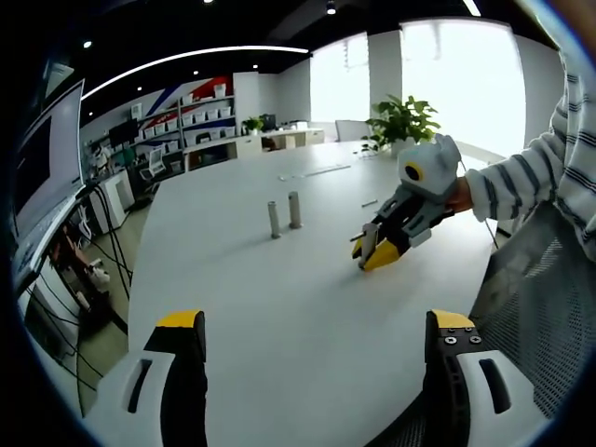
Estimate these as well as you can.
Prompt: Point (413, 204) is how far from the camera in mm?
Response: 254 mm

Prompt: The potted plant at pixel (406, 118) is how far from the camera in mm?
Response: 819 mm

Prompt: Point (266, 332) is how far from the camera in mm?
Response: 184 mm

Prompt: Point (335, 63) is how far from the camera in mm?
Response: 2890 mm

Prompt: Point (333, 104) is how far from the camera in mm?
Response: 3387 mm

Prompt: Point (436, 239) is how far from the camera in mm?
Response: 314 mm

